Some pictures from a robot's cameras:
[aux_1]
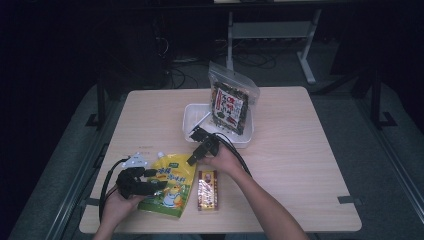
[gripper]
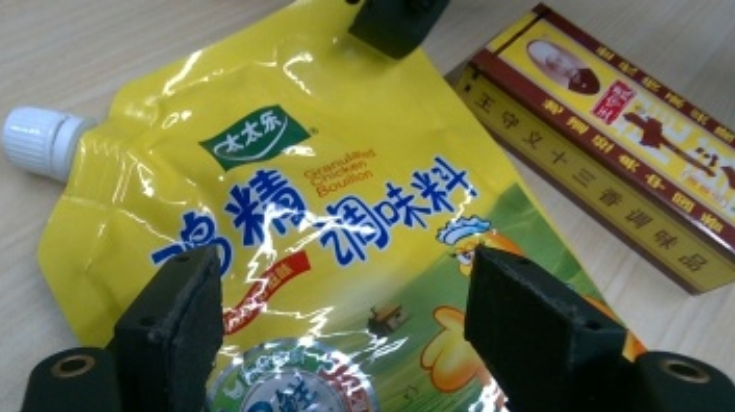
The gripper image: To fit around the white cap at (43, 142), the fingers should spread 0.021 m.
